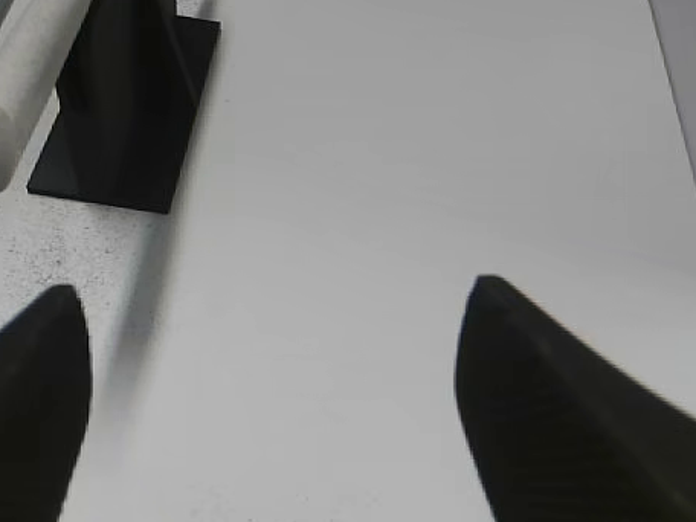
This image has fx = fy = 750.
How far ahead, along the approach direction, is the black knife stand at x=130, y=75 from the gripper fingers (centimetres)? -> roughly 28.9 centimetres
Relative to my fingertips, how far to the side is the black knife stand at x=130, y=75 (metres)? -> left: 0.074 metres
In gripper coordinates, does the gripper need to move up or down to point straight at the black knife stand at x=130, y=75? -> down
